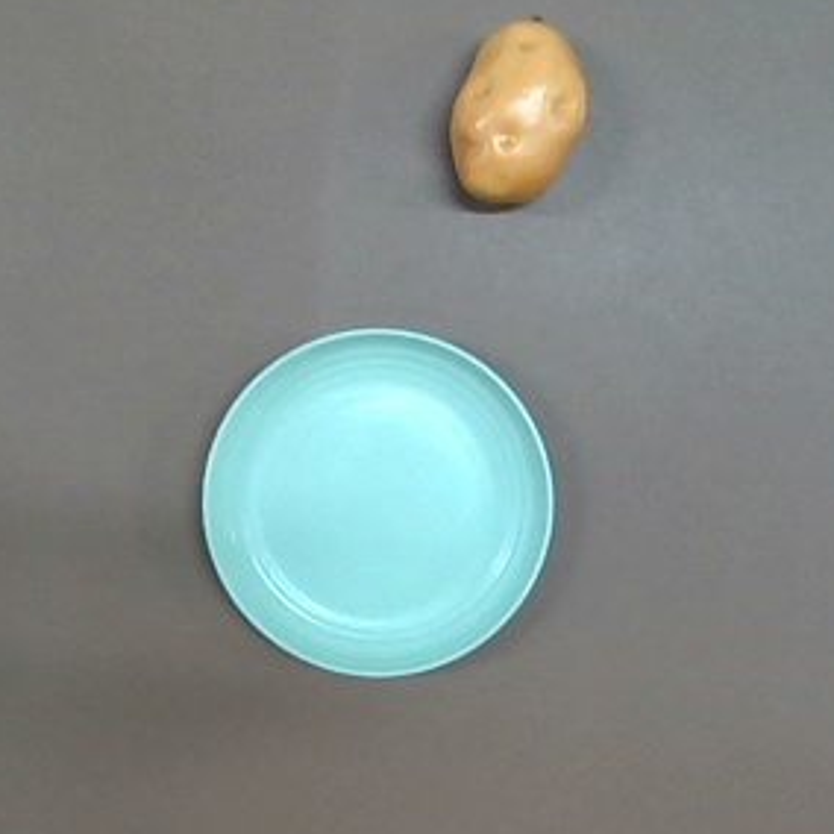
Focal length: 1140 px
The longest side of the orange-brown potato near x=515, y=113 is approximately 93 mm.
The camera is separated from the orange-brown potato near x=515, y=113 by 570 mm.
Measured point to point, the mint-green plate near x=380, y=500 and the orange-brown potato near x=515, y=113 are 219 mm apart.
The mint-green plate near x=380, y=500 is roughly 199 mm across.
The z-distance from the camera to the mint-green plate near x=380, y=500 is 653 mm.
